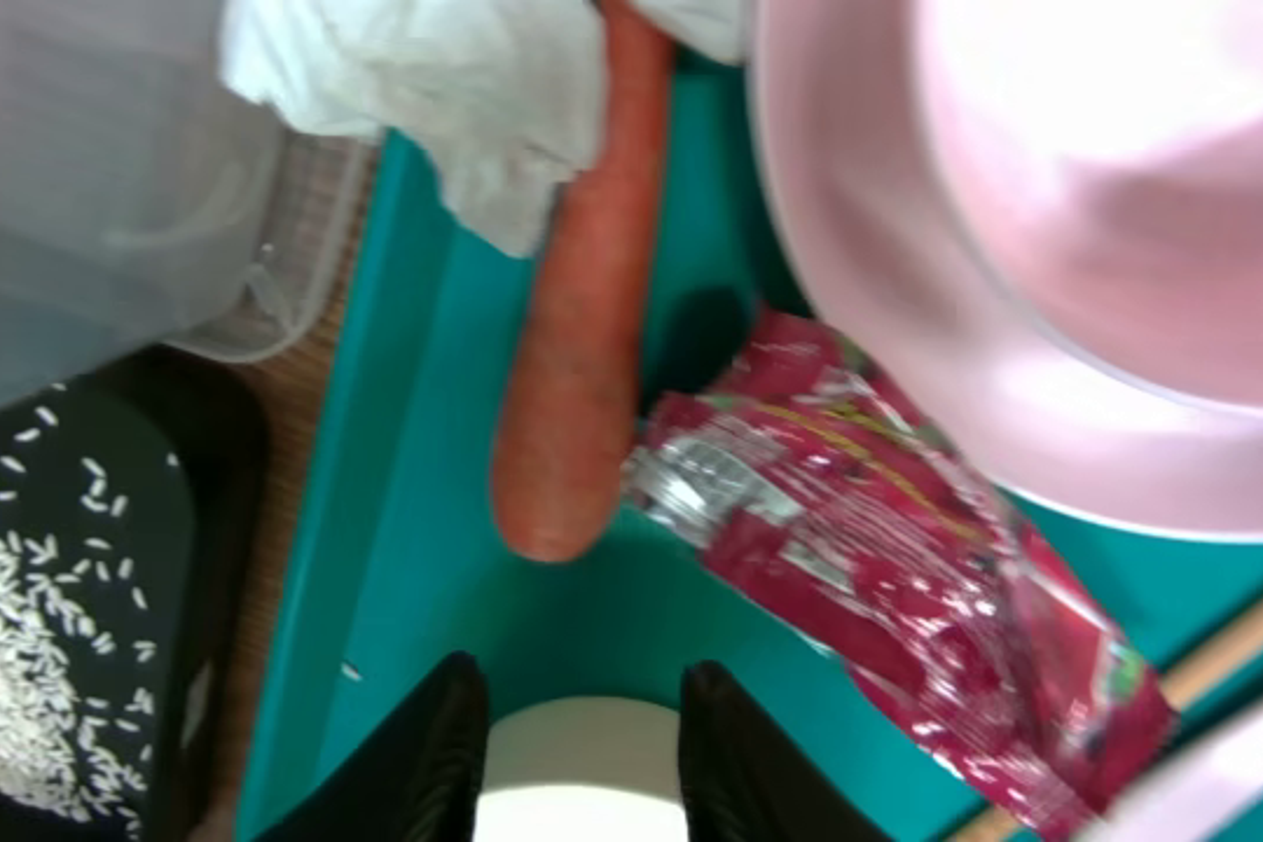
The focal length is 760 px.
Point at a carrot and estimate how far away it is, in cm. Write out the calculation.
Location: (564, 440)
Edge pixels: (538, 269), (647, 295)
Size in the image = √((647 - 538)² + (295 - 269)²) = 112 px
True size ≈ 2.3 cm
Depth = focal length × true size / size in the image = 760 × 2.3 / 112 = 15.6 cm
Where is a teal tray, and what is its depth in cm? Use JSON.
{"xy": [408, 585], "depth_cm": 20.1}
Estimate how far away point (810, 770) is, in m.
0.065
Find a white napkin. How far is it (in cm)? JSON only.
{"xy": [466, 71], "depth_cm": 12.8}
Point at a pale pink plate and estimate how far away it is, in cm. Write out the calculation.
Location: (1147, 464)
Edge pixels: (756, 47), (1244, 541)
Size in the image = √((1244 - 756)² + (541 - 47)²) = 694 px
True size ≈ 13.1 cm
Depth = focal length × true size / size in the image = 760 × 13.1 / 694 = 14.3 cm
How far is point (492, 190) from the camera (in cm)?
13.8
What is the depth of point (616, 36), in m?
0.138
